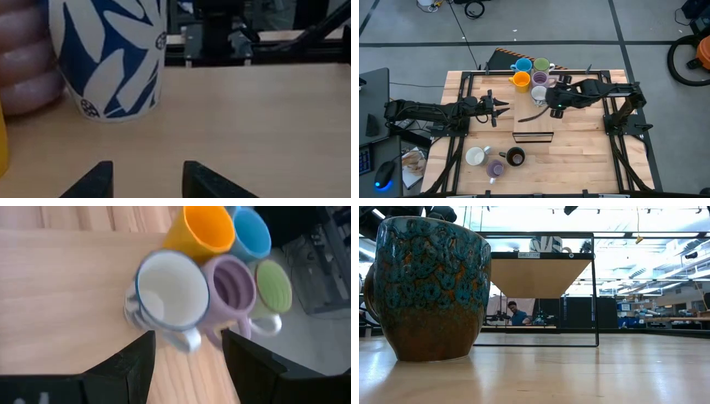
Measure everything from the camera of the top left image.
Prompt: Give the depth of the spot at pixel (x=123, y=74) relative to the camera. In centimetres, please.
Response: 22.5 cm

Prompt: What's the camera's distance to the spot at pixel (x=342, y=111) (centimetres)?
Response: 24.5 cm

Prompt: How far from the camera would you say the spot at pixel (x=350, y=125) is (centimetres)?
Response: 23.0 cm

